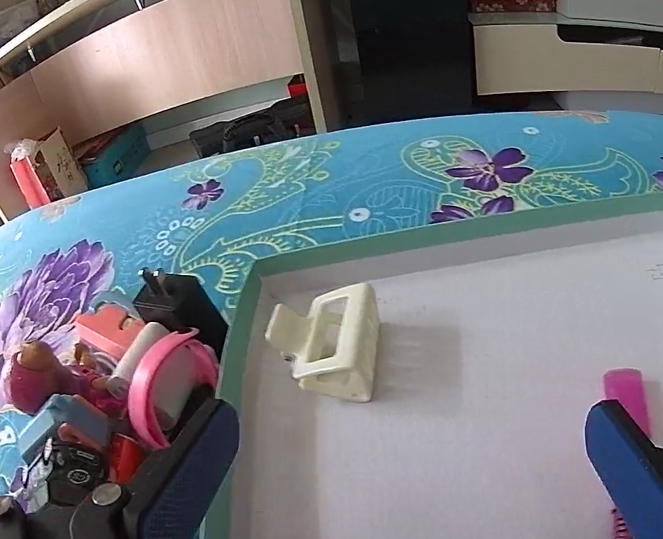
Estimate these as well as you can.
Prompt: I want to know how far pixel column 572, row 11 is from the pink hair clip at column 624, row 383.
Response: 1.343 m

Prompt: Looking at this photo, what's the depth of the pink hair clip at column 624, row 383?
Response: 0.151 m

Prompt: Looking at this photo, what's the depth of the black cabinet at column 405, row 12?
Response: 1.021 m

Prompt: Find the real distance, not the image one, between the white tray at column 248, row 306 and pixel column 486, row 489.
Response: 0.154 m

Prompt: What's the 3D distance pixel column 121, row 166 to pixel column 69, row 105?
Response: 0.357 m

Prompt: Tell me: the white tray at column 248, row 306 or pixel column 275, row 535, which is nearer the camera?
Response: pixel column 275, row 535

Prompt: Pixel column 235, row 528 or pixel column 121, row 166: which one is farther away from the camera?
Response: pixel column 121, row 166

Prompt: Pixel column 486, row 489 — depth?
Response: 0.149 m

